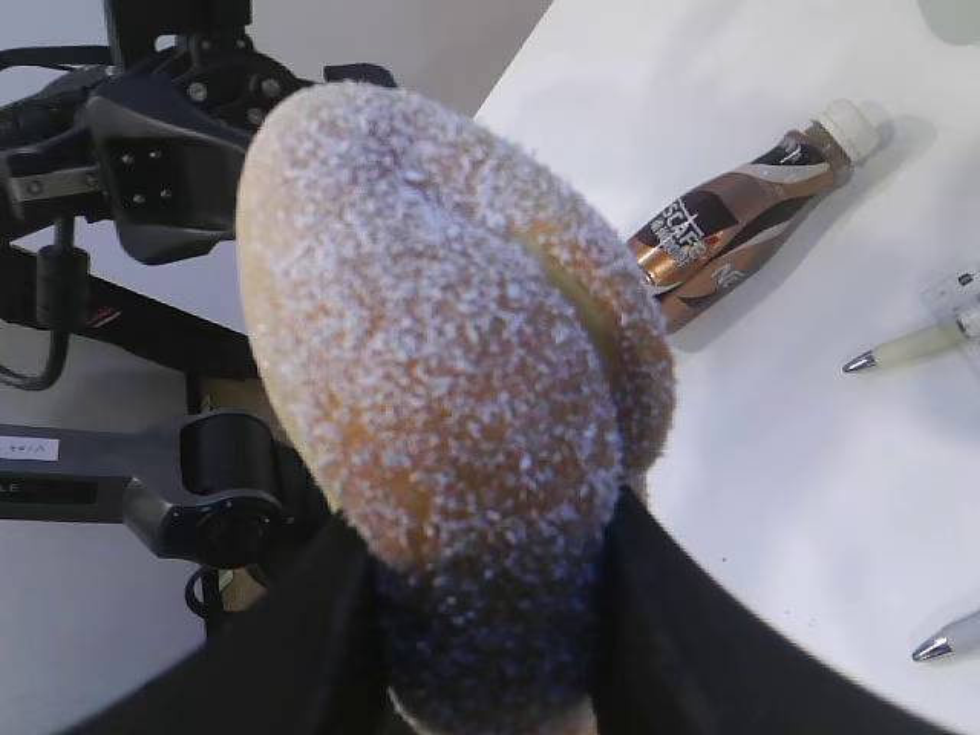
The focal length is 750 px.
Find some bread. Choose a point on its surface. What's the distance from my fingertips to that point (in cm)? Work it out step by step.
Where the fingertips would meet: pixel (485, 495), depth ≈ 12.1 cm
Bread: pixel (457, 328), depth ≈ 8.3 cm
Ahead = object depth − fingertip depth = 8.3 − 12.1 = -3.8 cm
Right of the fingertips ≈ -0.3 cm
Down from the fingertips ≈ -2.6 cm
Total distance = √(ahead² + right² + down²) = √((-3.8)² + (-0.3)² + (-2.6)²) = 4.6 cm
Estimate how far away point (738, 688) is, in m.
0.065
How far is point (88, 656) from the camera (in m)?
1.801
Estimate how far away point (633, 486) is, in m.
0.105
